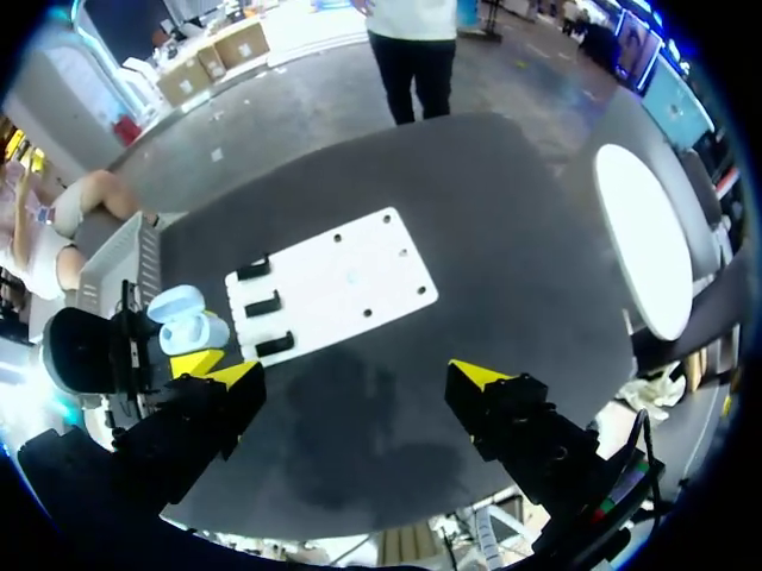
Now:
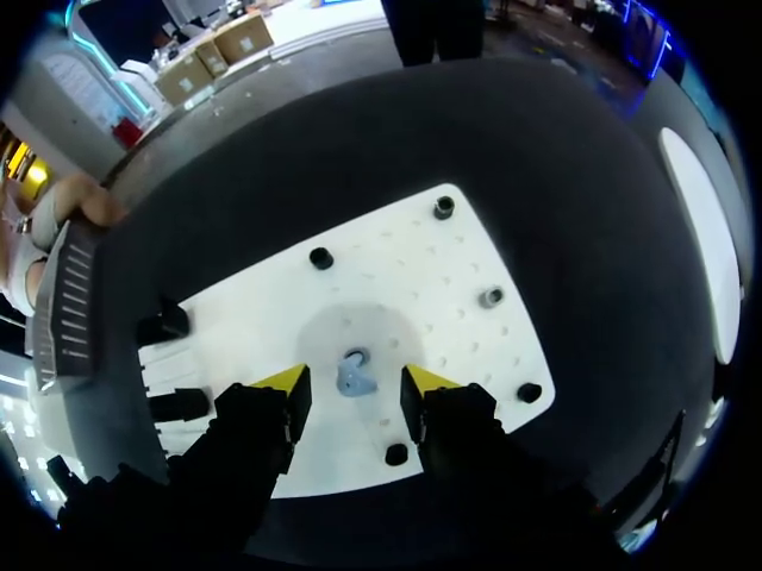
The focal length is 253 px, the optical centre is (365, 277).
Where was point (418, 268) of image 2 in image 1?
[379, 245]
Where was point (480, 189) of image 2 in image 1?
[409, 212]
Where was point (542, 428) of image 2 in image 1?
[437, 314]
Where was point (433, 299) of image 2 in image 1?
[385, 256]
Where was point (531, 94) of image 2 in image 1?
[457, 149]
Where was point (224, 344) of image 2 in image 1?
[295, 278]
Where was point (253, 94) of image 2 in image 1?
[251, 101]
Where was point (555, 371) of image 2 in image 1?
[441, 289]
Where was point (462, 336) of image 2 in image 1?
[396, 270]
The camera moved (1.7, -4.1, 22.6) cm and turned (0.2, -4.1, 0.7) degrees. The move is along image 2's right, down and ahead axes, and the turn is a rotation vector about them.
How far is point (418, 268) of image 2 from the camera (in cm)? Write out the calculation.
In image 1: (379, 245)
Lens distortion: small
Without the rotation = (379, 245) rotated by (-0.2, 4.1, -0.7) degrees = (397, 245)
Shift in y = 245 - 268 = -23 px
Pixels from centre = 245 - 277 = -32 px
Depth = (focal length * move down - pixels from centre * move ahead) / shift = (253 * (-4.1) - (-32) * 22.6) / (-23) = (-1037.3 - (-723.2)) / (-23) = -314.1 / (-23) = 13.7 cm
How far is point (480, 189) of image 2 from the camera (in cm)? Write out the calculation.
In image 1: (409, 212)
Lens distortion: too large to triangulate
Depth ~ 15.5 cm
